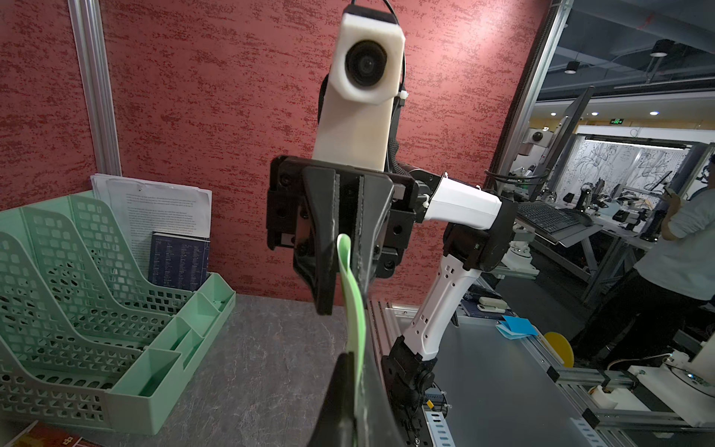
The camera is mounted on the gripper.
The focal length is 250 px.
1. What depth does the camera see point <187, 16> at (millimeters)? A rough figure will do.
about 551 mm
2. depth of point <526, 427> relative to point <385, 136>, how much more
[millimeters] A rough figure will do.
about 391 mm
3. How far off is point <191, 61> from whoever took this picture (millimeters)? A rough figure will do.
about 580 mm
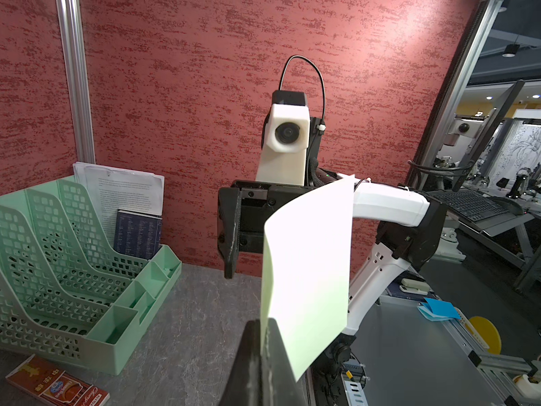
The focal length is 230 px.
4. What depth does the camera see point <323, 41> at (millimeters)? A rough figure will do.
about 607 mm
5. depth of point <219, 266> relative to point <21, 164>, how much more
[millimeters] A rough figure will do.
about 347 mm
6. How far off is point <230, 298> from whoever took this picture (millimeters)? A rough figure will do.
about 712 mm
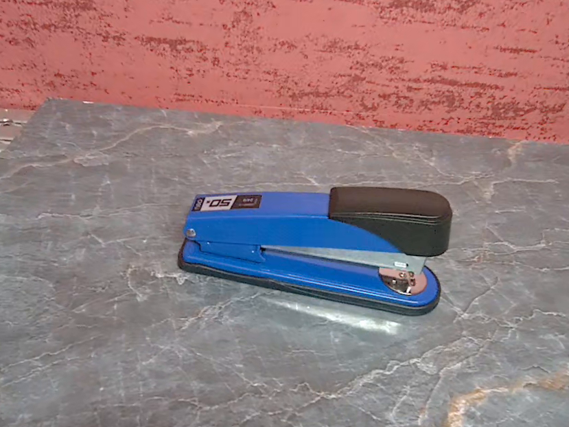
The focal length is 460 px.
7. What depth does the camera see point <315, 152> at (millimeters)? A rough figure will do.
about 399 mm
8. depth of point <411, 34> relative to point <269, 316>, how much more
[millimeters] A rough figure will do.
about 163 mm
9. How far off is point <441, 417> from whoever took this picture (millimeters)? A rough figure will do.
about 223 mm
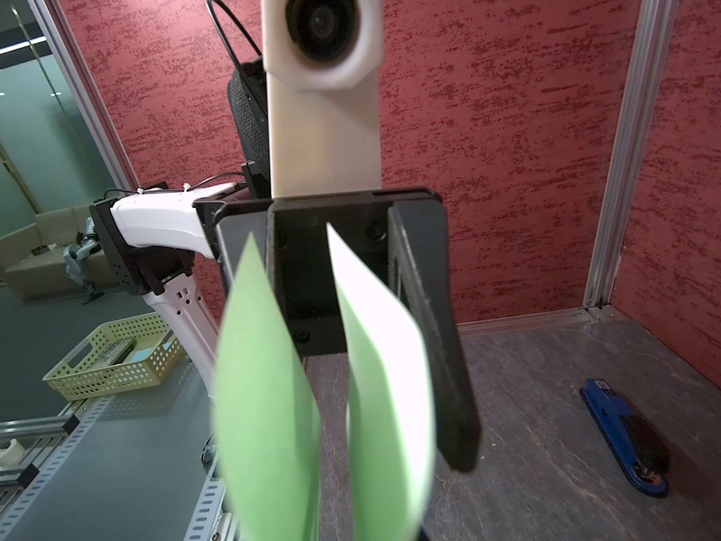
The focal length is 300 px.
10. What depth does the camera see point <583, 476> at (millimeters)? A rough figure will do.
about 462 mm
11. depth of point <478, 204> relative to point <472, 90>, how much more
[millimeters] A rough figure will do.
about 97 mm
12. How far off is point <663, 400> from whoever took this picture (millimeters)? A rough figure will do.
about 541 mm
